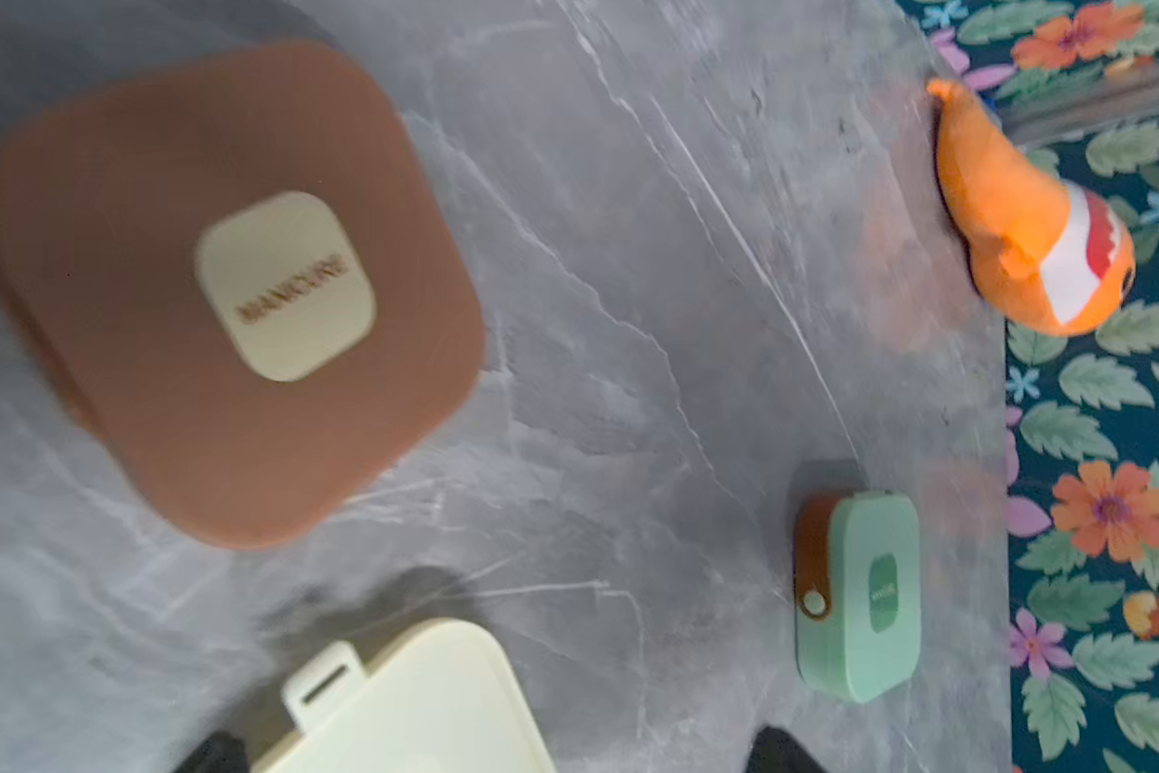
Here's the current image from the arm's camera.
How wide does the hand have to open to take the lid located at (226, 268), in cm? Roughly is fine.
10 centimetres.
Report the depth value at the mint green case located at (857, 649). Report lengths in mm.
361 millimetres.
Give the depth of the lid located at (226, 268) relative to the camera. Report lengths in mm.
157 millimetres.
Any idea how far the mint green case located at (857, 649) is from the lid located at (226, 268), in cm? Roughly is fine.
37 centimetres.
